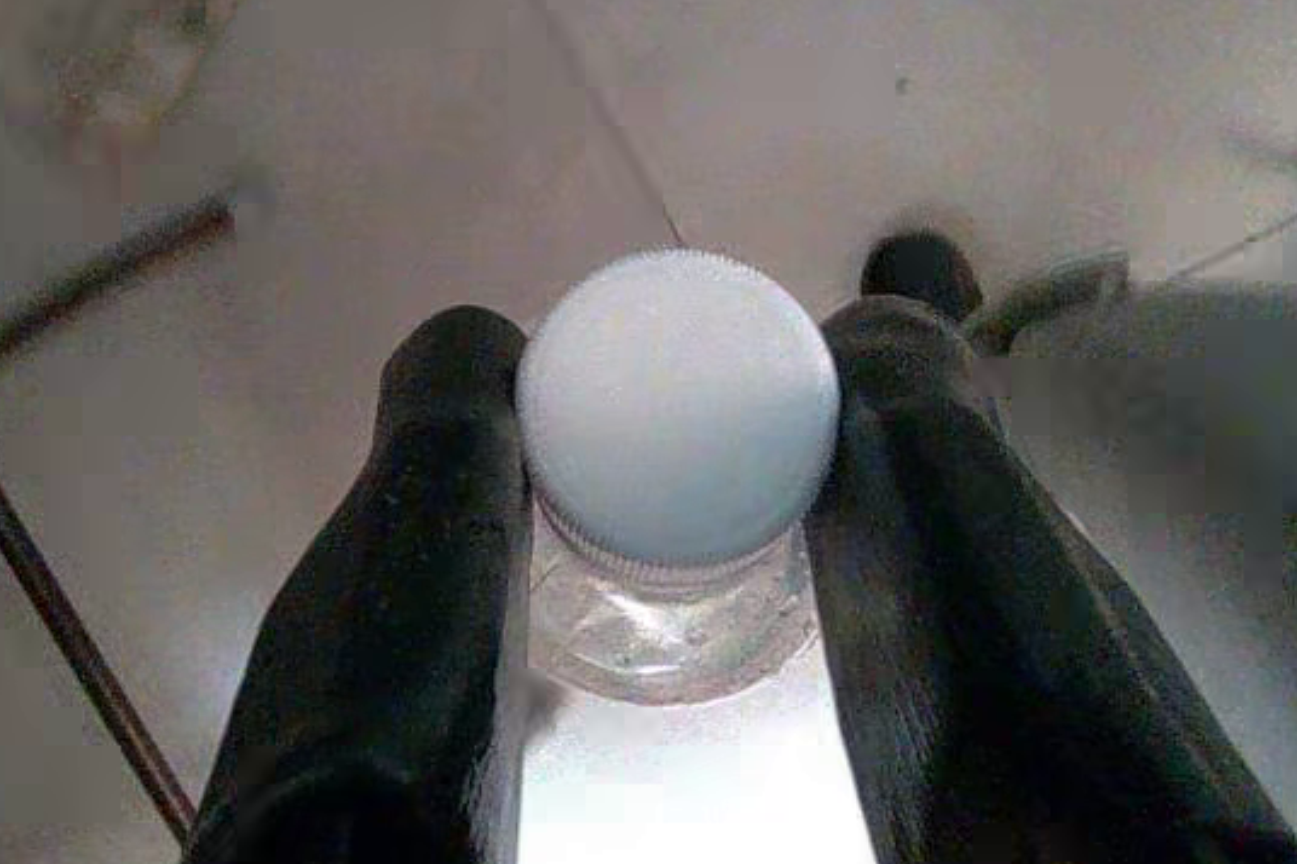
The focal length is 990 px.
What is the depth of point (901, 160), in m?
0.56
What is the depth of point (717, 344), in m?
0.09
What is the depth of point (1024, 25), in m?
0.53
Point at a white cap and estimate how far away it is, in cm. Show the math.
Pixel: (678, 381)
Endpoints: (519, 410), (838, 410)
Span in the image = 838 - 519 = 319 px
Real span ≈ 2.7 cm
Distance from the camera = focal length * real span / span in the image = 990 * 2.7 / 319 = 8.4 cm
